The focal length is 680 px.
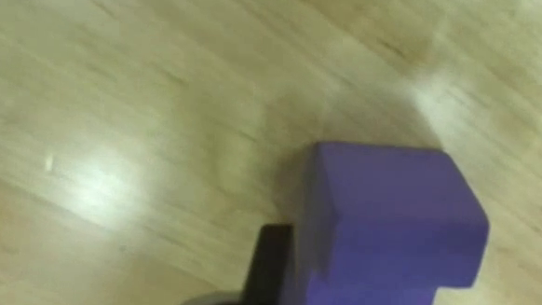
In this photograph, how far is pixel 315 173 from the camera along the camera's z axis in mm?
176

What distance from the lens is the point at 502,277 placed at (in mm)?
207

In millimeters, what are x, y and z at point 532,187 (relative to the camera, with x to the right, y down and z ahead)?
(76, 10, 192)

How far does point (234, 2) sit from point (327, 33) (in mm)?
24

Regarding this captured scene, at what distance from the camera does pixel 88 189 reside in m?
0.187

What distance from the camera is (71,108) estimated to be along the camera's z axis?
0.176 metres

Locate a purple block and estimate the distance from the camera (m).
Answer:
(380, 226), 0.146 m

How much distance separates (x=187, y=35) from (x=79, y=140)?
0.129 feet

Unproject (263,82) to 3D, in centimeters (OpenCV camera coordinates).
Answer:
(-0.2, -1.8, 17.5)

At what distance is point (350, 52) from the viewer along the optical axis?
17.3cm

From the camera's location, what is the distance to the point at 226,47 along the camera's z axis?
17.1 centimetres

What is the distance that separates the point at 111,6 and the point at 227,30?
0.088 ft

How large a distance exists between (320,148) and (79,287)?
0.081m

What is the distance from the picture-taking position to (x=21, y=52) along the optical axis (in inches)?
6.69

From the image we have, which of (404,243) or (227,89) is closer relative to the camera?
(404,243)

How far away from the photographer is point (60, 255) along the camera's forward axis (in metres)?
0.195

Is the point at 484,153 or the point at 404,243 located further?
the point at 484,153
